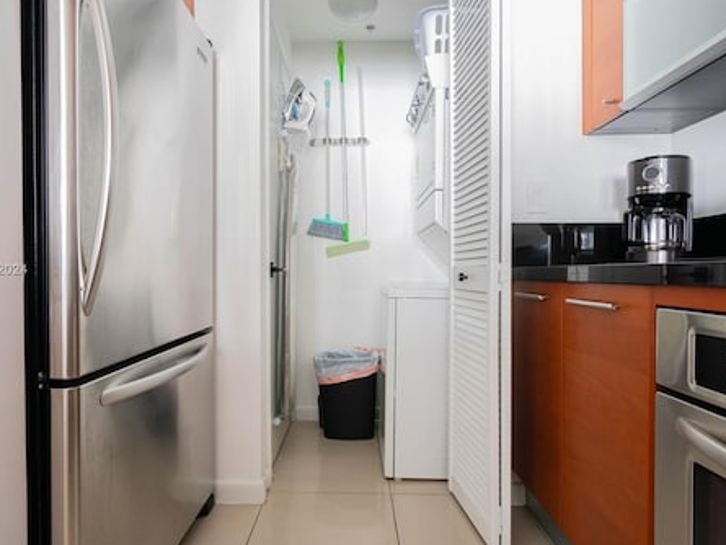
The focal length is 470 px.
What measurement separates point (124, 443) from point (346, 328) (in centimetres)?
185

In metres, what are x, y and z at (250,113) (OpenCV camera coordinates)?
(-0.44, -0.62, 1.80)

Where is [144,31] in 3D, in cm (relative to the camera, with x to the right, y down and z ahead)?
(-55, -60, 115)

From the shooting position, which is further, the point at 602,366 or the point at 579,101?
the point at 579,101

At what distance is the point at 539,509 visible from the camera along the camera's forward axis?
175 centimetres

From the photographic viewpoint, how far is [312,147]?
2.86m

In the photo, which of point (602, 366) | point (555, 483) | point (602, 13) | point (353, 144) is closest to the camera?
point (602, 366)

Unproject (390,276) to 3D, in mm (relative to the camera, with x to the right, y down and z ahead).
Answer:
(162, 25, 2863)

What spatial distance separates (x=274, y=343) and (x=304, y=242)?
0.68 metres

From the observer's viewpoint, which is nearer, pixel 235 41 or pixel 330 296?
pixel 235 41

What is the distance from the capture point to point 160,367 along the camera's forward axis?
49.7 inches

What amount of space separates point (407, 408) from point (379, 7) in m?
2.02

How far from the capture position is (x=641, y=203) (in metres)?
1.51

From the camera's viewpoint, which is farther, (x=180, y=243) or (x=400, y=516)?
(x=400, y=516)

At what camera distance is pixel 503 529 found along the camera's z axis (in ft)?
4.83

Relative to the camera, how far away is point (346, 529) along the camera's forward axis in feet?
5.43

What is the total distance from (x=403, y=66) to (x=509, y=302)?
195 centimetres

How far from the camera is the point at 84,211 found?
90 cm

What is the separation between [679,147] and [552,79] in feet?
1.74

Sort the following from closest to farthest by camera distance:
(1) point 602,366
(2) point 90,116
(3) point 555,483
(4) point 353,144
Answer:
(2) point 90,116, (1) point 602,366, (3) point 555,483, (4) point 353,144

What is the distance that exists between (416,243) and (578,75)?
1241mm

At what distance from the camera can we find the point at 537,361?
160 centimetres

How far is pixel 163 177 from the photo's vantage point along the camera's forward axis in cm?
127
